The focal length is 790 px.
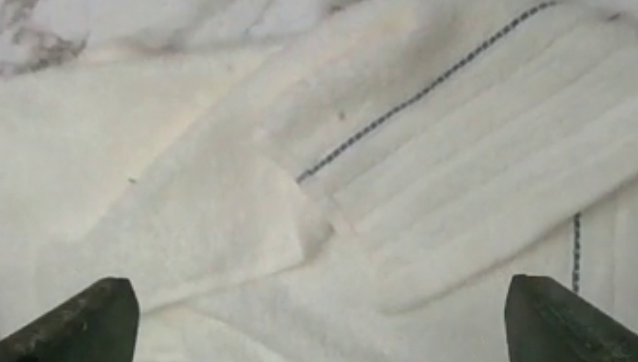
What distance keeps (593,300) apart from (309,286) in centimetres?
12.4

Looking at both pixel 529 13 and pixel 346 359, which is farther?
pixel 346 359

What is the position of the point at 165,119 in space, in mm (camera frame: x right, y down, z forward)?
(-72, -29, 378)

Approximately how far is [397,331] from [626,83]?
0.130 metres

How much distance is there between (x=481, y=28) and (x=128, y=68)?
7.09 inches

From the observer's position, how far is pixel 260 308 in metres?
0.360

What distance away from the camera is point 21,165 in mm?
441

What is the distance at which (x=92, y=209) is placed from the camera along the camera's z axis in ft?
1.336

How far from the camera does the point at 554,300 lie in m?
0.125

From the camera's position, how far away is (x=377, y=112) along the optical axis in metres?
0.300

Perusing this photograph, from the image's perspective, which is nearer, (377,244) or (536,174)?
(536,174)

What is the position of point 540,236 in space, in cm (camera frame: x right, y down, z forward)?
(7.9, 2.0, 27.9)

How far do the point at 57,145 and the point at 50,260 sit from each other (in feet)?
0.199

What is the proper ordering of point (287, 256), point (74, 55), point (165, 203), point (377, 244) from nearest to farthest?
1. point (377, 244)
2. point (287, 256)
3. point (165, 203)
4. point (74, 55)

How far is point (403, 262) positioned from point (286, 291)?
0.062 metres

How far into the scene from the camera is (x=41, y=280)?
0.427 metres

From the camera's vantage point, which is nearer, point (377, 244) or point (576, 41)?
point (576, 41)

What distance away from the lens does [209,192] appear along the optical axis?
1.218 feet

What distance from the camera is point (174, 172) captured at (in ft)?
1.180

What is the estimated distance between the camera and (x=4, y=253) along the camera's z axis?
1.480 ft

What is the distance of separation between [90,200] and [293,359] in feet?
0.459

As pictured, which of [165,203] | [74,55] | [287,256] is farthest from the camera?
[74,55]

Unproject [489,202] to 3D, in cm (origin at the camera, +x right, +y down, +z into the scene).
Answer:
(6.3, 0.8, 29.2)
